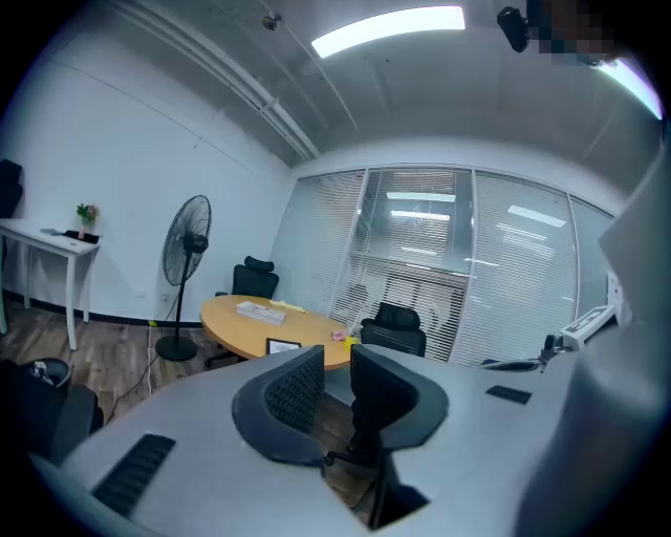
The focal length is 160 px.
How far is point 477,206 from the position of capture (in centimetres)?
102.0

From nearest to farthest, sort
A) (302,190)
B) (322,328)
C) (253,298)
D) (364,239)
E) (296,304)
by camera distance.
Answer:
(322,328)
(253,298)
(364,239)
(296,304)
(302,190)

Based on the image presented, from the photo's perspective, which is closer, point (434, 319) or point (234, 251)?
point (434, 319)

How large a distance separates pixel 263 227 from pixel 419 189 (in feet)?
6.36

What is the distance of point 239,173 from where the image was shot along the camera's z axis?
64.46 inches

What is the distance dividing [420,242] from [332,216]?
955 millimetres

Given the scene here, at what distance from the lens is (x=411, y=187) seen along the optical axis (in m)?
1.36

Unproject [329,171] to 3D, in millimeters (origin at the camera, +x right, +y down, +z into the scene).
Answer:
(-83, -1242, 1855)

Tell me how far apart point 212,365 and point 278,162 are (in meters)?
2.71

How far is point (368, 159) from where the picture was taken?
5.335ft

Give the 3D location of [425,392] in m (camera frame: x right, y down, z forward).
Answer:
(0.032, 0.045, 0.044)

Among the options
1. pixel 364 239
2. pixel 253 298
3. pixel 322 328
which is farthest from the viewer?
pixel 364 239

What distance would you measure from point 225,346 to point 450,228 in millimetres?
1625

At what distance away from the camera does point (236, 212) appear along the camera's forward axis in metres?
1.70

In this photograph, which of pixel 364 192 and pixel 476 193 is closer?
pixel 476 193

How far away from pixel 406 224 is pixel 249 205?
1.88 m

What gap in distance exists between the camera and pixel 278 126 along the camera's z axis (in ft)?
5.06

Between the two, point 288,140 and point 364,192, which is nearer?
point 364,192

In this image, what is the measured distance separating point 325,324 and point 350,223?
1000 mm

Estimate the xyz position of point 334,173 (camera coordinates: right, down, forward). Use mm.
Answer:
(-16, -1191, 1826)

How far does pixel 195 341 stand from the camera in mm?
1258

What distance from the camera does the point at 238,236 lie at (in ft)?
5.80

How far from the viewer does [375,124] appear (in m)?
1.69
